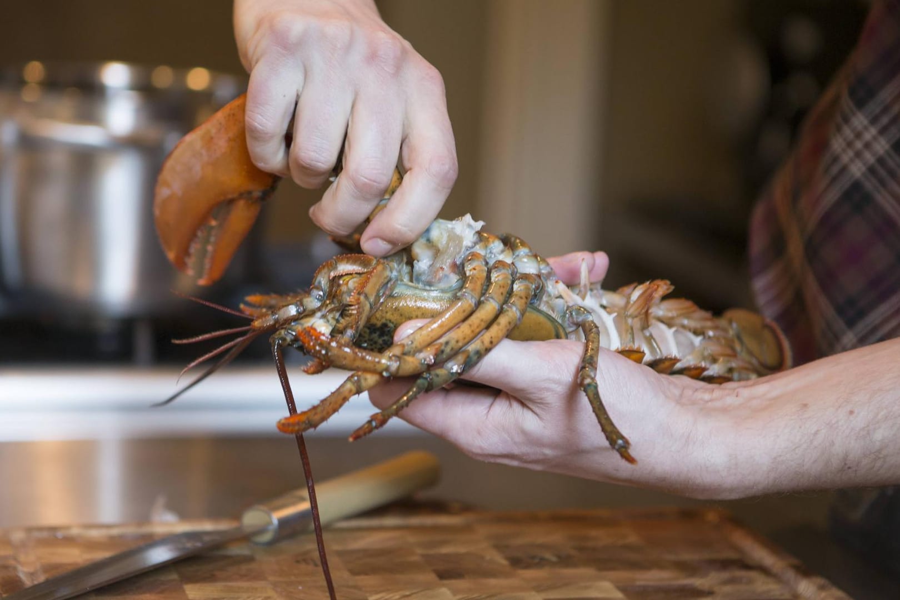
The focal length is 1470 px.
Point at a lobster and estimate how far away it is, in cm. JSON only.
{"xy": [433, 290], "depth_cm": 70.7}
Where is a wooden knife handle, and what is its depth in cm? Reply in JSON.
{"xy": [344, 495], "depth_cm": 79.0}
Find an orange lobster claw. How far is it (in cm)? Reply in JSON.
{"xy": [209, 195], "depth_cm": 75.9}
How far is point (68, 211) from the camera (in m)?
1.053
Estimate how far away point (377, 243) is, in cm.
68.9
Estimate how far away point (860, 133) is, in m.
0.875
